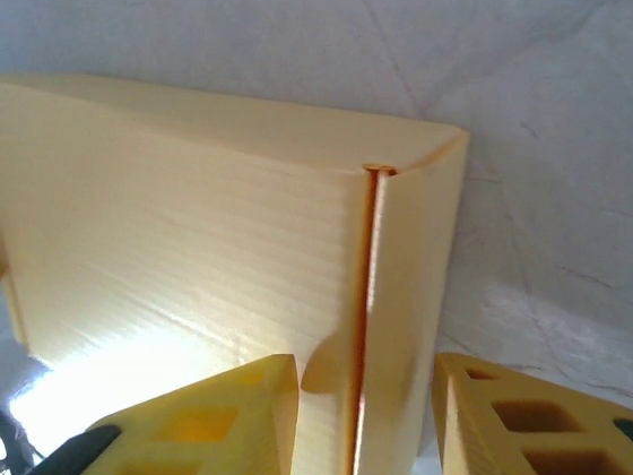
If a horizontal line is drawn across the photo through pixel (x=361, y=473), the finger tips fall above it.
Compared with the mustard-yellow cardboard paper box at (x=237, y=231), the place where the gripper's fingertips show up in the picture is lower.
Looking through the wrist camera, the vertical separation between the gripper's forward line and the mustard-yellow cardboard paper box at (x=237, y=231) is 3 cm up.
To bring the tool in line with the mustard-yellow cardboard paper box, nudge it left.
